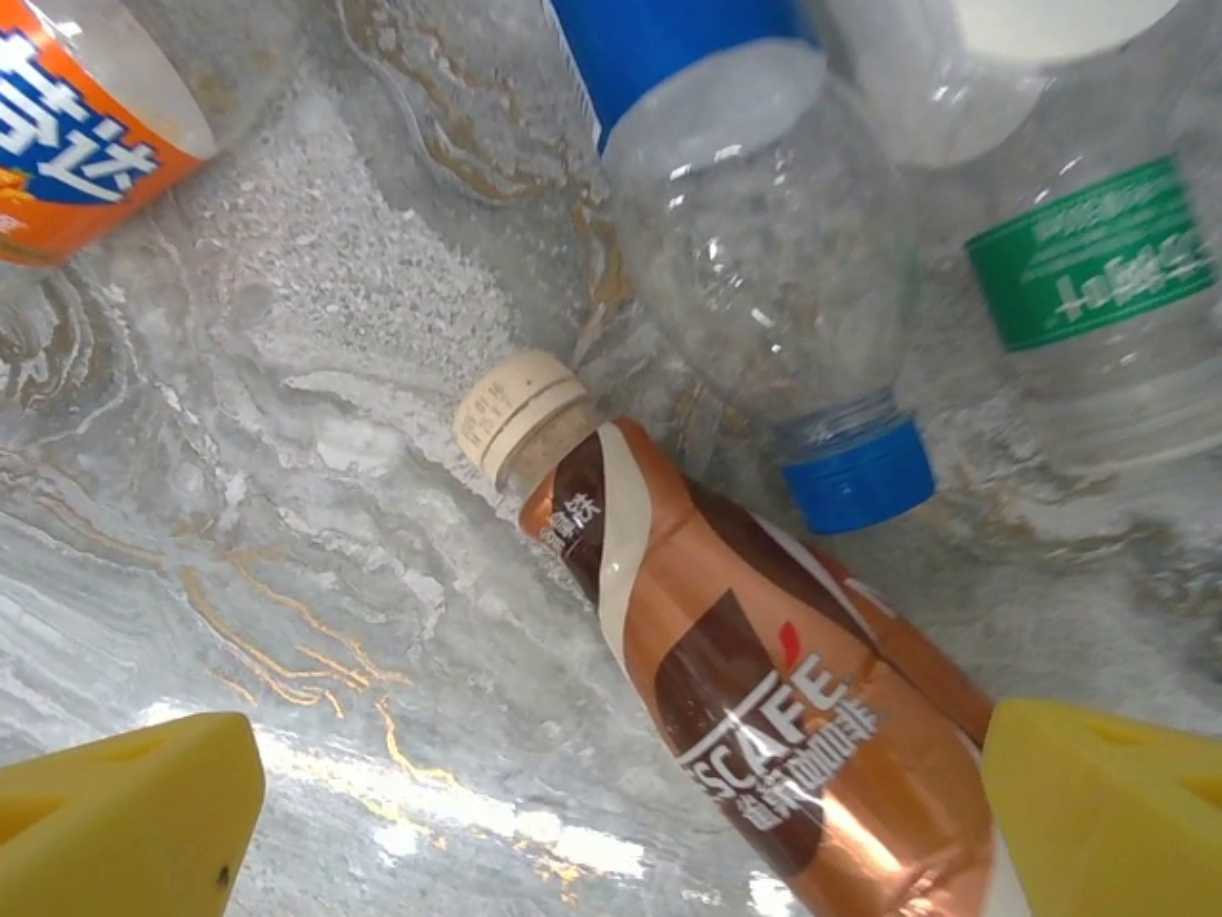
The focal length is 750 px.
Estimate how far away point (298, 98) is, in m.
0.204
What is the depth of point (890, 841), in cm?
13.4
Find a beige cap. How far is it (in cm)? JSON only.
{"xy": [531, 386], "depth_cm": 16.9}
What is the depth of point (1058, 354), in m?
0.153
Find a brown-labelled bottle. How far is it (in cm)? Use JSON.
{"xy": [808, 707], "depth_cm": 13.9}
